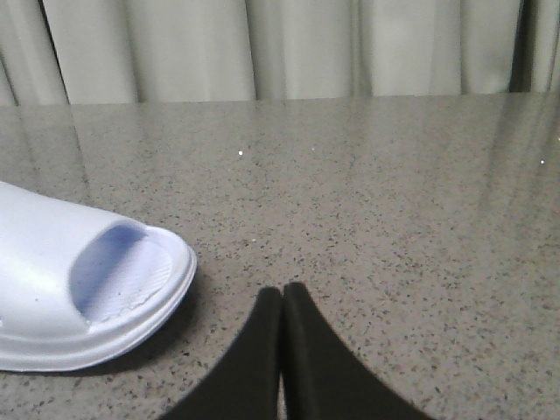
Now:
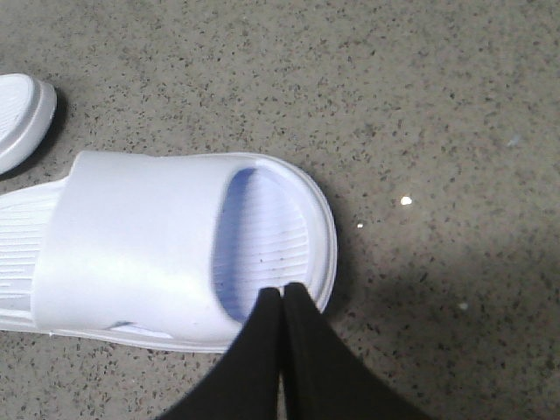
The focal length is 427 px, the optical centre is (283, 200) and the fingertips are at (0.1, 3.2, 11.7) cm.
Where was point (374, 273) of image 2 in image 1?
[217, 326]
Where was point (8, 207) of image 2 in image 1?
out of view
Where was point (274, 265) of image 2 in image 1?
[130, 295]
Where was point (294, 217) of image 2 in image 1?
[165, 263]
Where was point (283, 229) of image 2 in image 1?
[150, 272]
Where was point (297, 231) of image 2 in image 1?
[162, 271]
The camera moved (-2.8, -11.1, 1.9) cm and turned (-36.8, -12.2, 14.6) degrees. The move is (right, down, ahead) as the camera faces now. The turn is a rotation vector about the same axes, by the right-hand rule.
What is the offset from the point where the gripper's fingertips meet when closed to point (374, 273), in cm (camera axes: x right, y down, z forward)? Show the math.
In image 1: (217, 326)
Lens distortion: small
Corrected for the turn = (217, 326) rotated by (36.8, 12.2, -14.6) degrees = (308, 44)
Parallax in y = 44 - 273 = -229 px
Pixels from centre = 44 - 200 = -156 px
Depth = (focal length * move down - pixels from centre * move ahead) / parallax = (427 * (-11.1) - (-156) * 1.9) / (-229) = (-4739.7 - (-296.4)) / (-229) = -4443.3 / (-229) = 19.4 cm
Right of the camera = (x - centre x) * depth / focal length = (374 - 283) * 19.4 / 427 = 4.1 cm
Down from the camera = (y - centre y) * depth / focal length = (273 - 200) * 19.4 / 427 = 3.3 cm
Offset = (right, down, depth) - fingertips = (4.1, 3.3, 19.4) - (0.1, 3.2, 11.7) = (4.0, 0.1, 7.7) cm
Between the fingers? no
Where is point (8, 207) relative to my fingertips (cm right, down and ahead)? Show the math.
In image 1: out of view, so can't triangulate
Depth ≈ 24.5 cm
Right of the camera ≈ -15.6 cm
Down from the camera ≈ 0.4 cm
Offset = (right, down, depth) - fingertips = (-15.6, 0.4, 24.5) - (0.1, 3.2, 11.7) = (-15.7, -2.8, 12.8) cm
Between the fingers? no
